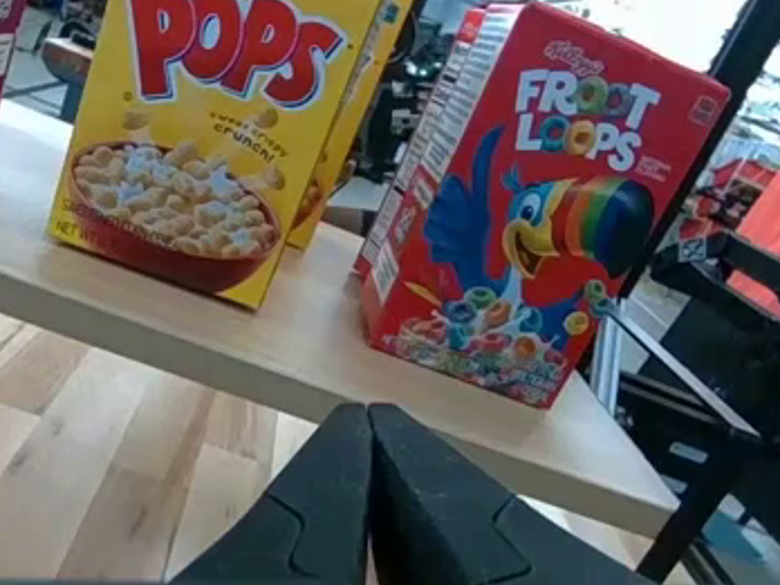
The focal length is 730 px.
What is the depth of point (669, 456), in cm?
86.1
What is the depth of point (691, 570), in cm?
53.3
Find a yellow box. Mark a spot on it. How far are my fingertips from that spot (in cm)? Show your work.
Where the fingertips would meet: pixel (374, 440), depth: about 11.0 cm
Yellow box: pixel (220, 99), depth: about 21.7 cm
Ahead = object depth - fingertip depth = 21.7 - 11.0 = 10.7 cm
Right of the fingertips: about -3.6 cm
Down from the fingertips: about -8.3 cm
Total distance = sqrt(ahead^2 + right^2 + down^2) = sqrt(10.7^2 + (-3.6)^2 + (-8.3)^2) = 14.0 cm
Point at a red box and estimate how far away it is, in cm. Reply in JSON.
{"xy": [539, 207], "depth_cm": 23.3}
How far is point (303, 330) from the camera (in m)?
0.25
